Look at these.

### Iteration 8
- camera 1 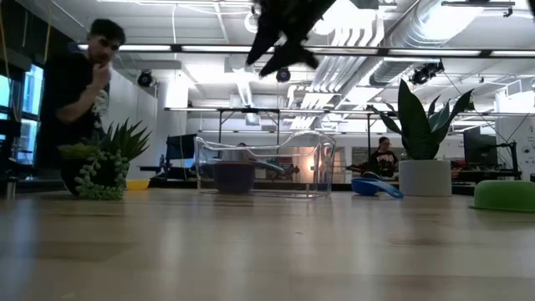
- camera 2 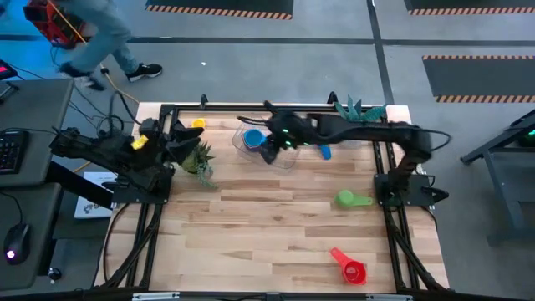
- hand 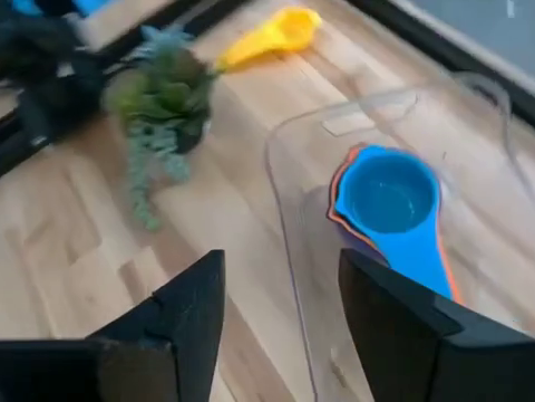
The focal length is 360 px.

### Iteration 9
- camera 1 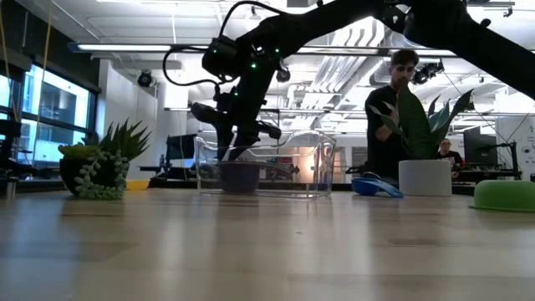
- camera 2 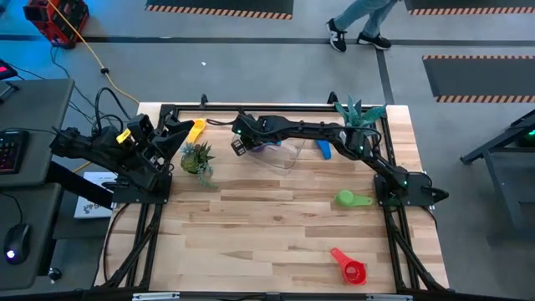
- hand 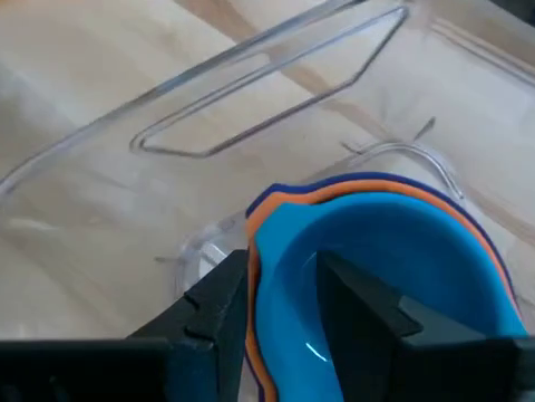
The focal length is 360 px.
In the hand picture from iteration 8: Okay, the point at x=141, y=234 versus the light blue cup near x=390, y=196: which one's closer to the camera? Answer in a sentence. When the point at x=141, y=234 and the light blue cup near x=390, y=196 are compared by distance to the camera, the closer is the light blue cup near x=390, y=196.
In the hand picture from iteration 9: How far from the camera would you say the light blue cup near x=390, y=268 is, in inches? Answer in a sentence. Relative to the camera, the light blue cup near x=390, y=268 sits at a depth of 4.4 inches.
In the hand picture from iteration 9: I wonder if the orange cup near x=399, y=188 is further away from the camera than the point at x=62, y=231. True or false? False.
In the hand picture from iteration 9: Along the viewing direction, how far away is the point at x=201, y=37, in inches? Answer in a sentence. From where the picture was taken, the point at x=201, y=37 is about 7.6 inches away.
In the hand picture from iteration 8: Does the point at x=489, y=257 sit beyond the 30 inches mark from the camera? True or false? False.
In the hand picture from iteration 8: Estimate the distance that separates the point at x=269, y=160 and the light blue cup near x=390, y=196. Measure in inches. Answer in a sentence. The straight-line distance between the point at x=269, y=160 and the light blue cup near x=390, y=196 is 5.3 inches.
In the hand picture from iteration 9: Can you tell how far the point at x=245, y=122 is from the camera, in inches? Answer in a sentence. In camera coordinates, the point at x=245, y=122 has a depth of 7.3 inches.
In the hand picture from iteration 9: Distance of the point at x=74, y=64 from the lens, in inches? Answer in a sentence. From where the picture was taken, the point at x=74, y=64 is about 7.7 inches away.
